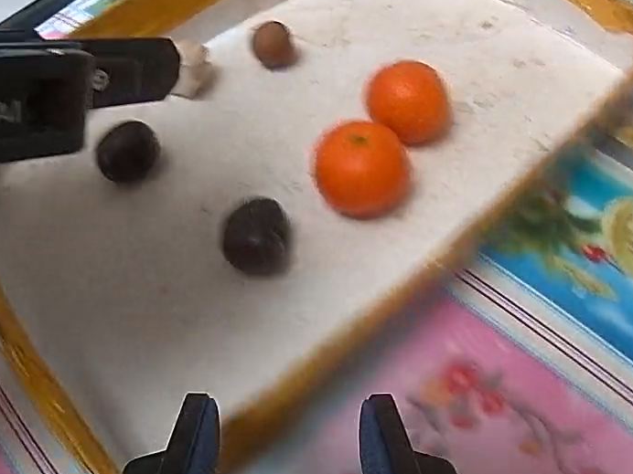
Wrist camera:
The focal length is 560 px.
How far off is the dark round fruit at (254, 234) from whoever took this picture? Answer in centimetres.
around 18.6 centimetres
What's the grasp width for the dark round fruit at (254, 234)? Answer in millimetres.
around 24 millimetres
